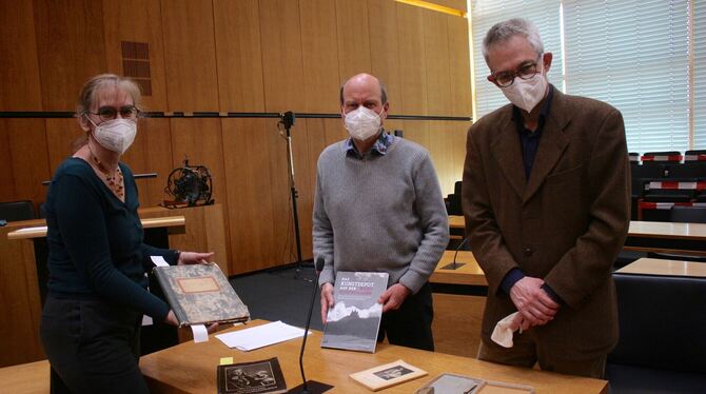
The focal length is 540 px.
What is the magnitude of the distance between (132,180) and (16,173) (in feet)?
14.7

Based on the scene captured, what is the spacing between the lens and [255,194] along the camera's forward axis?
7.07m

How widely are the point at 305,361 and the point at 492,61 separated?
43.6 inches

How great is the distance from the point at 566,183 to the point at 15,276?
323 cm

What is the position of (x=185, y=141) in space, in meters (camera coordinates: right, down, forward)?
(-1.99, -0.66, 6.45)

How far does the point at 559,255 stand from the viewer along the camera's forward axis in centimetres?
153

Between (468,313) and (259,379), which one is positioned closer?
(259,379)

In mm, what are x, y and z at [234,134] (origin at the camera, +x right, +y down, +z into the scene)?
(-1505, -796, 6859)

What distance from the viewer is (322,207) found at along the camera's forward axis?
218cm

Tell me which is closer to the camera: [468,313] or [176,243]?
[468,313]

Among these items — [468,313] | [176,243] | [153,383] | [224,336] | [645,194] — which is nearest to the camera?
[153,383]

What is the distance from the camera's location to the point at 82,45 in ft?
18.9

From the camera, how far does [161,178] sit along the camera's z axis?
20.5 feet

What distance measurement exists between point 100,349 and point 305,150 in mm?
6167

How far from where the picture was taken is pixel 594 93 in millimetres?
9109

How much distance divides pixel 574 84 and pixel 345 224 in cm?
853

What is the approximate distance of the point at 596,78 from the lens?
29.7ft

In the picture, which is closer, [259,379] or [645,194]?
[259,379]

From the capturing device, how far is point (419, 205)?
80.7 inches

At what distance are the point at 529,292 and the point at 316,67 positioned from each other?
668 cm

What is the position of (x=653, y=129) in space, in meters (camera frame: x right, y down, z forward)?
(4.78, -1.08, 8.59)

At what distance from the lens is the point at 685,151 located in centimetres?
818

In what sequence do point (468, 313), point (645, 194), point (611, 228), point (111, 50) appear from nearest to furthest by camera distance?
point (611, 228) < point (468, 313) < point (111, 50) < point (645, 194)
